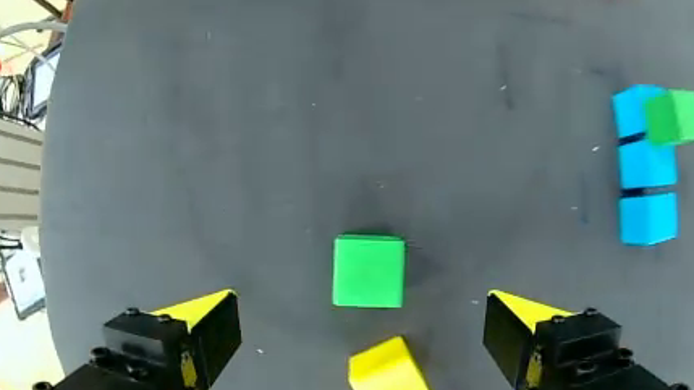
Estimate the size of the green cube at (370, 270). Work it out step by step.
Physical size ~ 3.0 cm
Endpoints: (334, 270), (403, 270)
Apparent size = 403 - 334 = 69 px
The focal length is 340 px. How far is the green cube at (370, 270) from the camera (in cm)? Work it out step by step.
Distance = focal length * physical size / apparent size = 340 * 3.0 / 69 = 14.8 cm
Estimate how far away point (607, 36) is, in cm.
20.0
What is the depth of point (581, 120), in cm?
19.0
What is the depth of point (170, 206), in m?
0.17
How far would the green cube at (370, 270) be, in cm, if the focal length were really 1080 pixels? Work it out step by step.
Distance = focal length * physical size / apparent size = 1080 * 3.0 / 69 = 47.0 cm
